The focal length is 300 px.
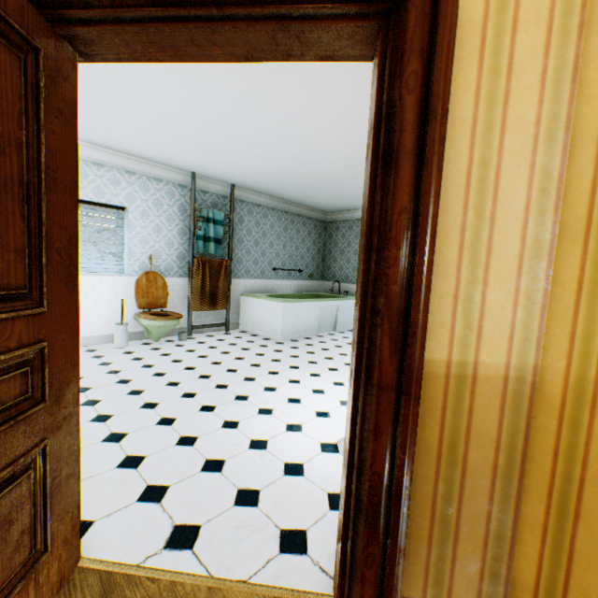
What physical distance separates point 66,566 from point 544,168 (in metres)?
2.49

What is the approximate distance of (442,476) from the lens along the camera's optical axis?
1.14 metres

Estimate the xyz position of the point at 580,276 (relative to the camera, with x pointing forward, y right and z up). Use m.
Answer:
(1.00, 0.94, 0.08)

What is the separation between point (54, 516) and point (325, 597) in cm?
120

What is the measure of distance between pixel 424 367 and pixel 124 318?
18.1 ft

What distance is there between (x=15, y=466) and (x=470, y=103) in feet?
6.50

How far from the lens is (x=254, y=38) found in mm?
1083

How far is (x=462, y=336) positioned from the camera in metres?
1.09

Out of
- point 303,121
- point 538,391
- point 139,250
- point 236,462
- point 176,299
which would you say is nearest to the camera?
point 538,391

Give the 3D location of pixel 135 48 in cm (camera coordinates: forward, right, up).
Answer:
(117, -64, 98)

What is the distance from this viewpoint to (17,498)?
1.03 m

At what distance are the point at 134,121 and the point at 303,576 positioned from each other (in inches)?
188

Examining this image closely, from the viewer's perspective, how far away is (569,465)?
1.03 metres

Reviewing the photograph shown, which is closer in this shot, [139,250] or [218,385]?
[218,385]

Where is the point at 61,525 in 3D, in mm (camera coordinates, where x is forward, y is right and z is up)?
(1270, -1010, -962)

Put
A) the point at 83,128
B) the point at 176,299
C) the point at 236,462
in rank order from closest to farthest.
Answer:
the point at 236,462, the point at 83,128, the point at 176,299

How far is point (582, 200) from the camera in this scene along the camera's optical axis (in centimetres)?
99

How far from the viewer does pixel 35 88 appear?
1026 mm

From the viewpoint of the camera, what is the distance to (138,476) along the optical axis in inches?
78.8

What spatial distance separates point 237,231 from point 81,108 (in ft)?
11.6

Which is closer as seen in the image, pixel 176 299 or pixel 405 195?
pixel 405 195

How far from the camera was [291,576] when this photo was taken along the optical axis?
1.40m
